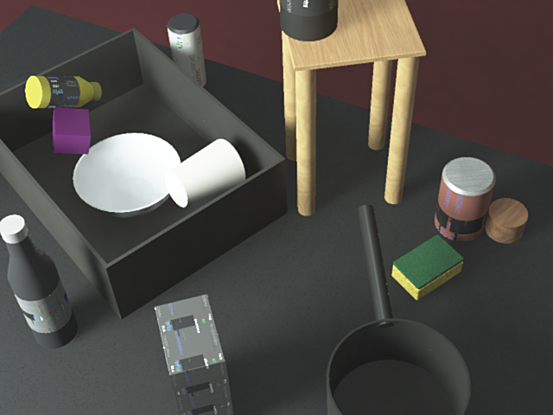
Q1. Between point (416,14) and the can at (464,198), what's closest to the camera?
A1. The can at (464,198)

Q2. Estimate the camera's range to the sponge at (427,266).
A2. Roughly 1.19 metres

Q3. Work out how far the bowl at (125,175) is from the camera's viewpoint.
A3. Roughly 1.36 metres

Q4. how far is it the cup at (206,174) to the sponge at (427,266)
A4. Roughly 0.34 metres

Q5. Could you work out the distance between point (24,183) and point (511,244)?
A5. Roughly 0.72 metres

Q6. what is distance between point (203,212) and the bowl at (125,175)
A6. Roughly 0.25 metres

